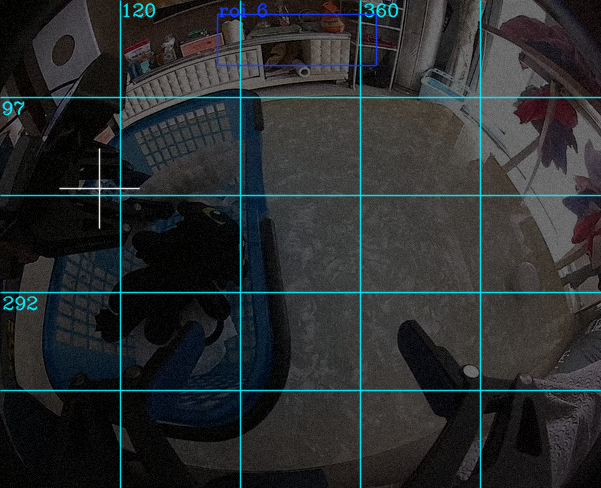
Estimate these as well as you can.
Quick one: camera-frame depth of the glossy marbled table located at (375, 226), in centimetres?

approximately 25.7 cm

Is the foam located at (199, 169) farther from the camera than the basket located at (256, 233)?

yes

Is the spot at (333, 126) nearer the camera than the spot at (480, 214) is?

no

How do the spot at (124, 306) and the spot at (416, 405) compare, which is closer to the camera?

the spot at (124, 306)

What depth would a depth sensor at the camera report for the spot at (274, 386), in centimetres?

approximately 7.3 cm

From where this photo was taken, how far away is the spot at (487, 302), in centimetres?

approximately 20.7 cm

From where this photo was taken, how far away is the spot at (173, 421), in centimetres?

approximately 6.3 cm

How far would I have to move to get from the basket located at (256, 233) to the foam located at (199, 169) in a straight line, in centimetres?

approximately 12.5 cm

